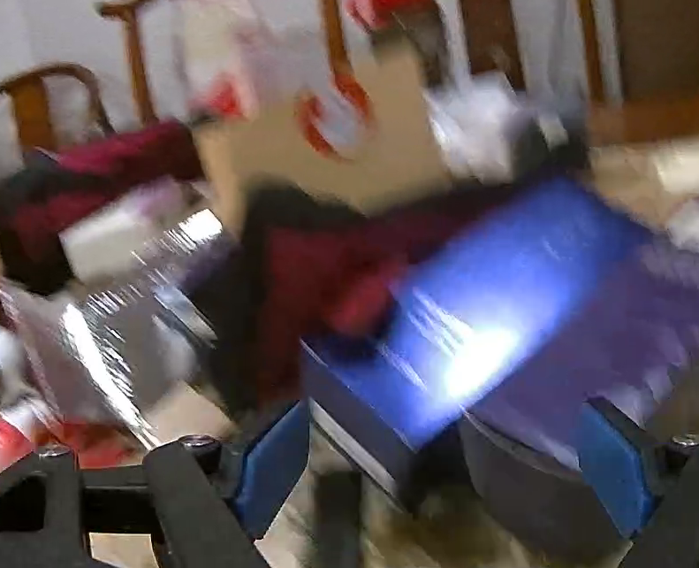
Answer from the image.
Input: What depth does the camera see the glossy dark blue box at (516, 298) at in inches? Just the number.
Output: 10.4
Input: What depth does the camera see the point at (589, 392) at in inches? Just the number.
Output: 8.4
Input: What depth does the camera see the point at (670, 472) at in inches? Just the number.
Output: 3.4
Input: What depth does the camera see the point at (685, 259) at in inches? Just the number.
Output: 10.2
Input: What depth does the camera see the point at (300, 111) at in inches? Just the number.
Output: 11.7
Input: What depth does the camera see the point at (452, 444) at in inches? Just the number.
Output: 9.1
